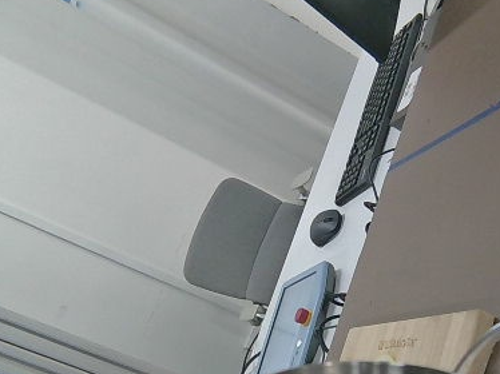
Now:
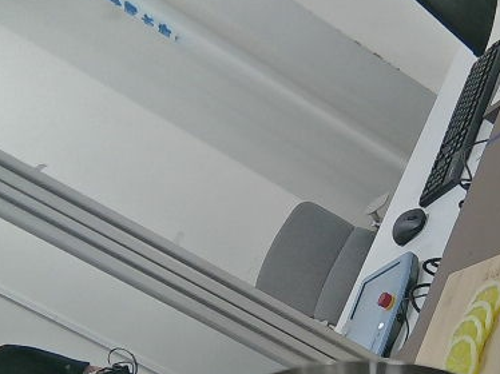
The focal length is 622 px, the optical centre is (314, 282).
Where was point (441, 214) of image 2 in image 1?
[356, 216]
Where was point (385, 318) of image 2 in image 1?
[303, 335]
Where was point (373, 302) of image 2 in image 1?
[291, 316]
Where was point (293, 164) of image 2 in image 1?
[216, 133]
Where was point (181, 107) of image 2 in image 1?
[91, 79]
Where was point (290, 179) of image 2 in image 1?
[215, 149]
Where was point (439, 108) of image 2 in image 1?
[353, 93]
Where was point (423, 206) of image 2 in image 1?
[338, 205]
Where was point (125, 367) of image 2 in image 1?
out of view
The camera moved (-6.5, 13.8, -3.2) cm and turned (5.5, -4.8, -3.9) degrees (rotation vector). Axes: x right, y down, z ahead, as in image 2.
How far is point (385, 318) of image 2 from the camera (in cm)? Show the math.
Same point in image 1: (303, 335)
Lens distortion: small
Corrected for the turn = (303, 335) rotated by (-5.5, 4.8, 3.9) degrees = (350, 397)
Shift in y = 397 − 318 = 79 px
Pixels from centre = 397 − 282 = 115 px
Depth = (focal length × move down − pixels from centre × move ahead) / shift = (622 × 13.8 − 115 × (-3.2)) / 79 = (8583.6 − (-368)) / 79 = 8951.6 / 79 = 113.3 cm
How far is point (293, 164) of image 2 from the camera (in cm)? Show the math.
Same point in image 1: (216, 133)
Lens distortion: small
Corrected for the turn = (216, 133) rotated by (-5.5, 4.8, 3.9) degrees = (278, 192)
Shift in y = 192 − 164 = 28 px
Pixels from centre = 192 − 282 = -90 px
Depth = (focal length × move down − pixels from centre × move ahead) / shift = (622 × 13.8 − (-90) × (-3.2)) / 28 = (8583.6 − 288) / 28 = 8295.6 / 28 = 296.3 cm
